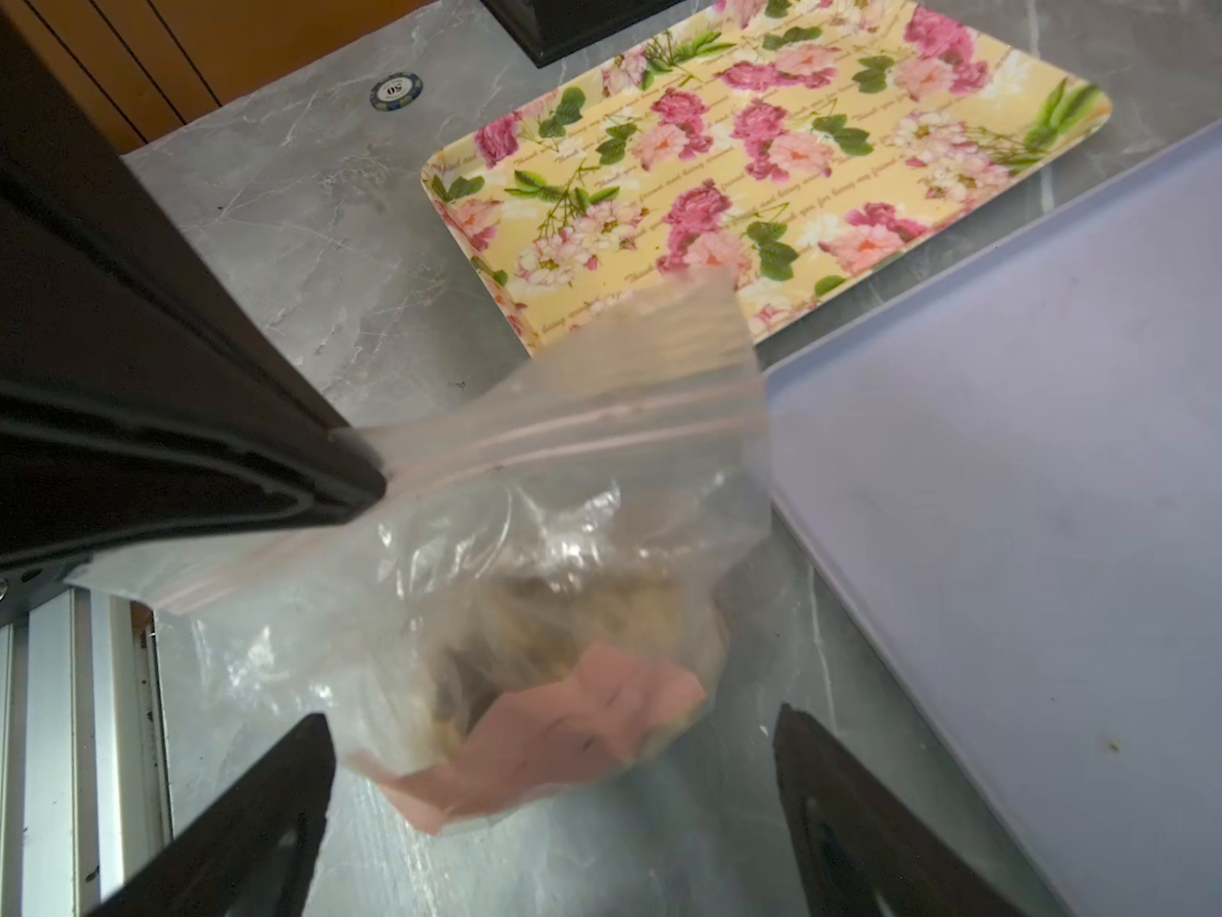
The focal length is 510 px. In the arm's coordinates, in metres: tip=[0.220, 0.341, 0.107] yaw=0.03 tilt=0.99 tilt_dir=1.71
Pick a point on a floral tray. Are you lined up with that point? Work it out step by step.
Floral tray: pixel (787, 138)
Spot straight below the gripper: (601, 750)
Offset right in the image: about 0.113 m
Offset up in the image: about 0.273 m
Image right, in the arm's axes = (cos(yaw), sin(yaw)) = (cos(0.03), sin(0.03)) = (1.000, 0.030)
Image up, in the arm's axes = (-sin(yaw), cos(yaw)) = (-0.030, 1.000)
Move = offset right * image right + offset up * image up = 0.113 * (1.000, 0.030) + 0.273 * (-0.030, 1.000) = (0.105, 0.276) m
Goal = tip + move = (0.220, 0.341) + (0.105, 0.276) = (0.325, 0.617) m
Length of the move = sqrt(0.105^2 + 0.276^2) = 0.295 m
Lined up (within 0.02 m)? 0.295 >= 0.02, so no
